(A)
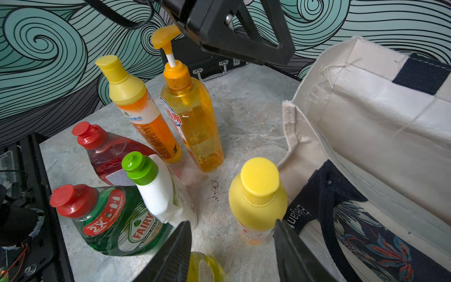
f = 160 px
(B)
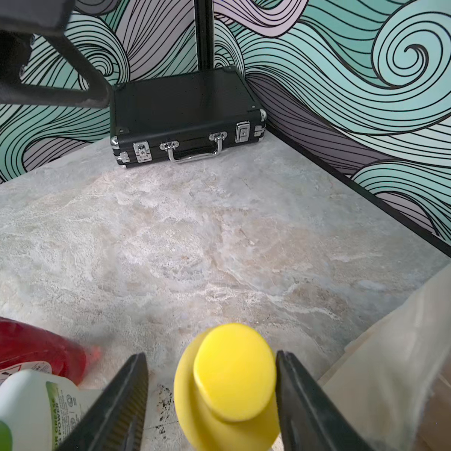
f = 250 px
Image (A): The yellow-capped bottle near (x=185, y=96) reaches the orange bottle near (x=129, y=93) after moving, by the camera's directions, 3 inches to the left, 0 inches up and 0 inches forward.
